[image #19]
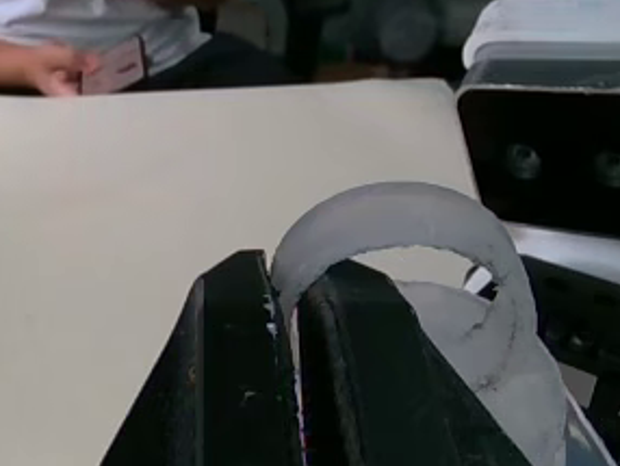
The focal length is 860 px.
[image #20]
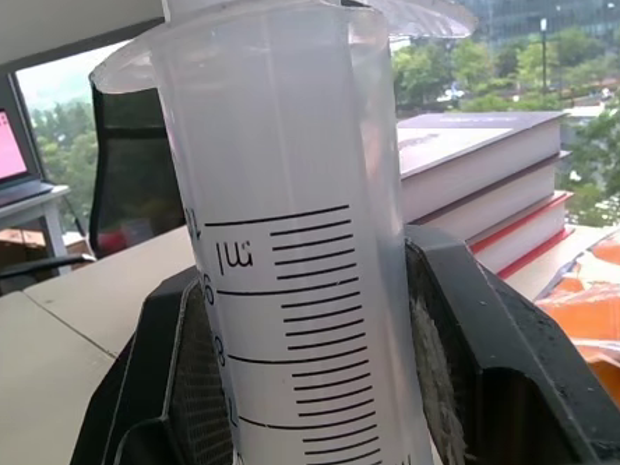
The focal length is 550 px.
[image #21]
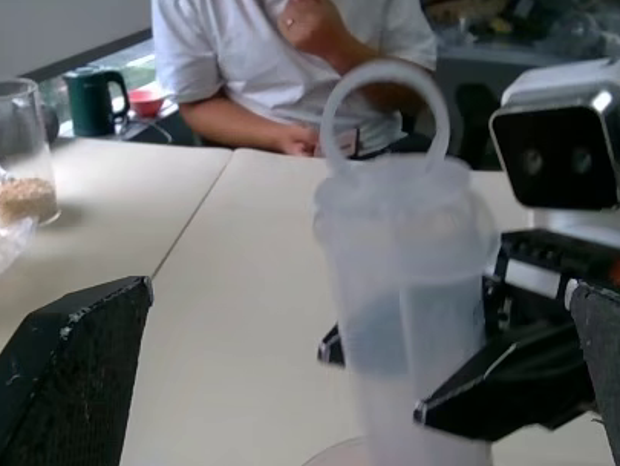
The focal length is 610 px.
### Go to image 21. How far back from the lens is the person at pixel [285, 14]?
Roughly 95.3 centimeters

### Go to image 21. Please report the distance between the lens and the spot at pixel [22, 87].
Roughly 54.6 centimeters

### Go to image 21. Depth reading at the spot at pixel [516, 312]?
Roughly 19.9 centimeters

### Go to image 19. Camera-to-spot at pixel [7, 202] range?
Roughly 52.0 centimeters

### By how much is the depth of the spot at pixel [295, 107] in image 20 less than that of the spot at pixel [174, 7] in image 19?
96.1 centimeters

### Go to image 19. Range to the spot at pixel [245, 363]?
Roughly 7.3 centimeters

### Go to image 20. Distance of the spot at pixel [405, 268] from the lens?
Roughly 8.8 centimeters

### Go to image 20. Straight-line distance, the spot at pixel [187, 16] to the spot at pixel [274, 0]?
Roughly 1.2 centimeters

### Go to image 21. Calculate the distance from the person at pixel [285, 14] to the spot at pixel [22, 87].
Roughly 50.9 centimeters

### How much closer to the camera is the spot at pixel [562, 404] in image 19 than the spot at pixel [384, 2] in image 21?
92.1 centimeters

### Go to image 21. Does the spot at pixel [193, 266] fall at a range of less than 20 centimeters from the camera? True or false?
False

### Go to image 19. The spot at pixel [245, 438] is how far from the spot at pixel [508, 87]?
Roughly 12.2 centimeters

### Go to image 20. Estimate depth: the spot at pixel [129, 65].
Roughly 8.5 centimeters

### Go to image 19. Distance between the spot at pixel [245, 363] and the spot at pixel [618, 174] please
Roughly 12.2 centimeters

